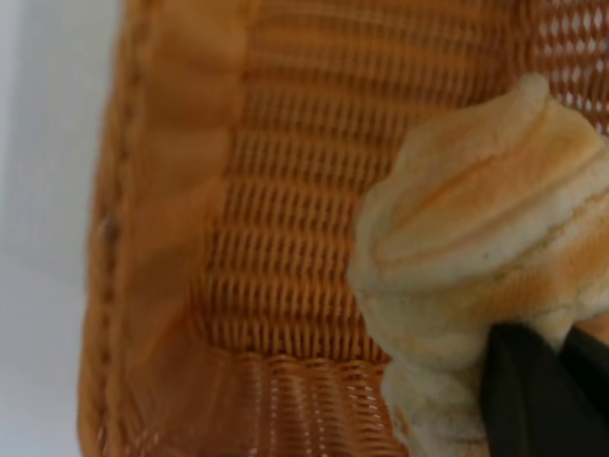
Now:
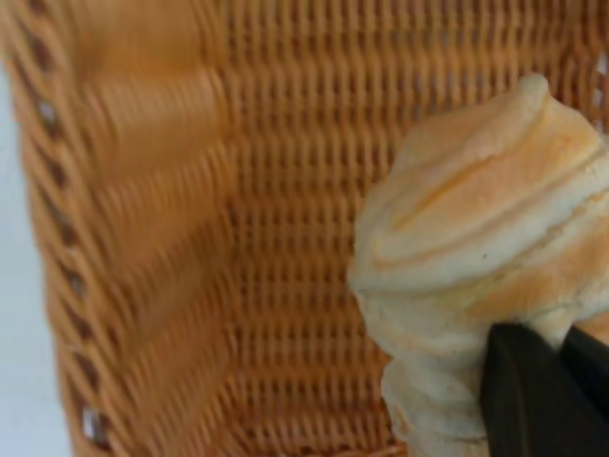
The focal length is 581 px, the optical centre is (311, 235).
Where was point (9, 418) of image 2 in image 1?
[4, 292]
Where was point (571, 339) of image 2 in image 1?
on the gripper
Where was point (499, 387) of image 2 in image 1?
on the gripper
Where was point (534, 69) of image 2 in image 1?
[473, 71]
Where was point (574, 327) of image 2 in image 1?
moved
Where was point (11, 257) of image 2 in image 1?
[43, 150]
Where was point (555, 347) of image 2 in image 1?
on the gripper
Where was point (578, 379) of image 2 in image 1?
on the gripper
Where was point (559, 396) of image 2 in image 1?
on the gripper
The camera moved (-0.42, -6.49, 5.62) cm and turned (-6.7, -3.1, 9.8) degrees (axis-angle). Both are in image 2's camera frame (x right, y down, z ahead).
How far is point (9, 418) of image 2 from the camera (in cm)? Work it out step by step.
In image 1: (4, 292)
Lens distortion: small
Corrected for the turn = (4, 292) rotated by (6.7, 3.1, -9.8) degrees = (54, 271)
Disparity in y = 271 − 418 = -147 px
Pixels from centre = 271 − 235 = 36 px
Depth = (focal length × move down − pixels from centre × move ahead) ÷ disparity = (581 × (-6.49) − 36 × 5.62) ÷ (-147) = (-3770.69 − 202.32) ÷ (-147) = -3973.01 ÷ (-147) = 27.0 cm
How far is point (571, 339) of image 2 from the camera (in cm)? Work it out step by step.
In image 1: it moves with the camera, so can't triangulate
Depth by eye ≈ 11.3 cm
